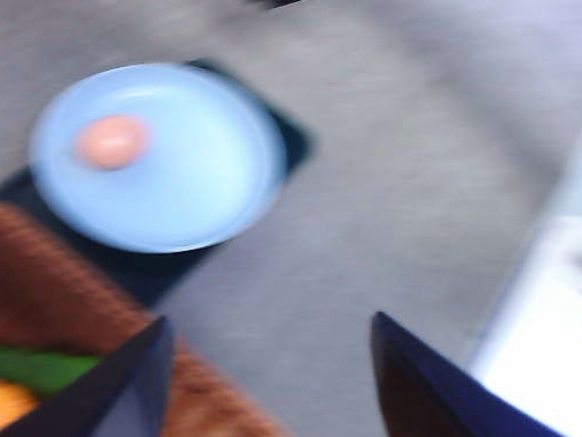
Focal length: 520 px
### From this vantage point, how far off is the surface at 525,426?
Approximately 8.0 centimeters.

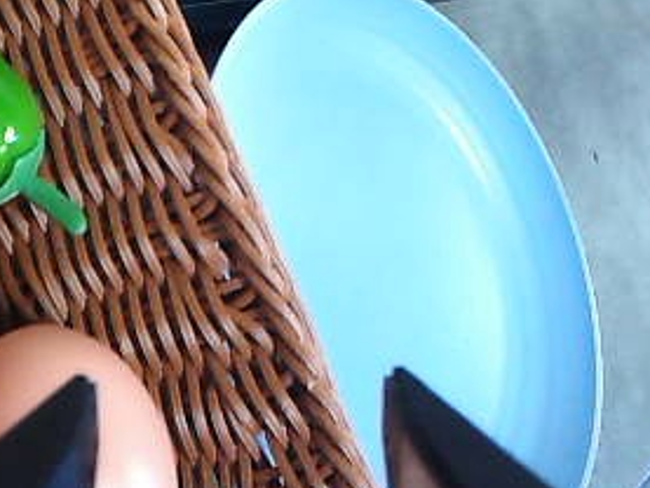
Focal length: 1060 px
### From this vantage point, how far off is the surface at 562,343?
Approximately 41.9 centimeters.

